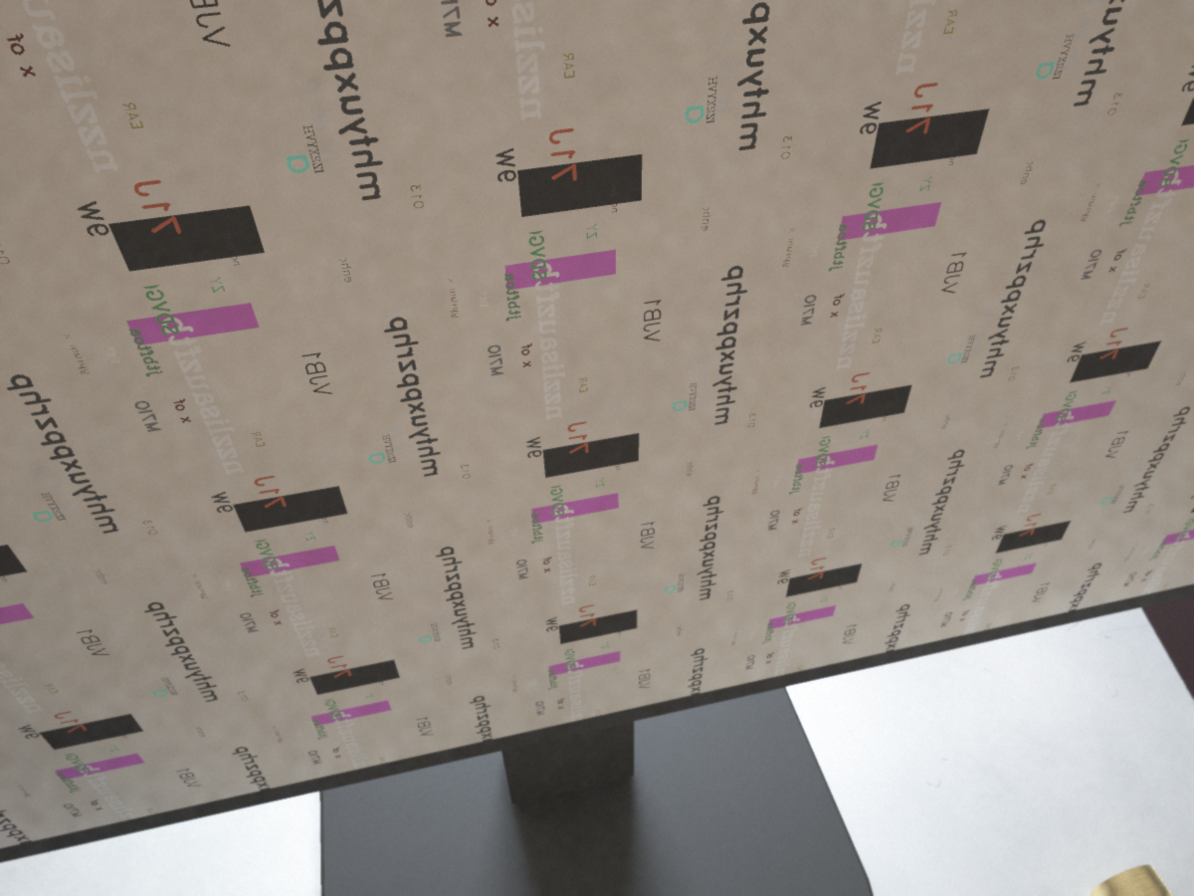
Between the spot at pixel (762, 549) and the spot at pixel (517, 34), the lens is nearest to the spot at pixel (517, 34).
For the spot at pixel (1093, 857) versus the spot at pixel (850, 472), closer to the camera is the spot at pixel (850, 472).
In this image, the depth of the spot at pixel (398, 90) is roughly 17.2 cm.
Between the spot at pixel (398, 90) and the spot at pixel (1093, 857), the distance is 40.5 cm.
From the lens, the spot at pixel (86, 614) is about 24.7 cm away.
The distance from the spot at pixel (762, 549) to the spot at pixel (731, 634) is 4.6 cm.
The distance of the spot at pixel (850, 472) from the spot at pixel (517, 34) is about 16.7 cm.
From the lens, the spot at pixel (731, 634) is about 32.8 cm away.
